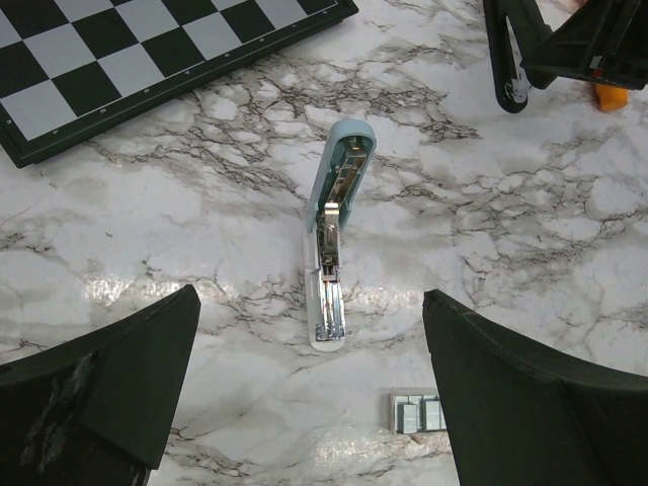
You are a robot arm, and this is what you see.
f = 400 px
> So if I just push forward from here, do I pass within 0.044 metres of the blue stapler at column 349, row 147?
Yes.
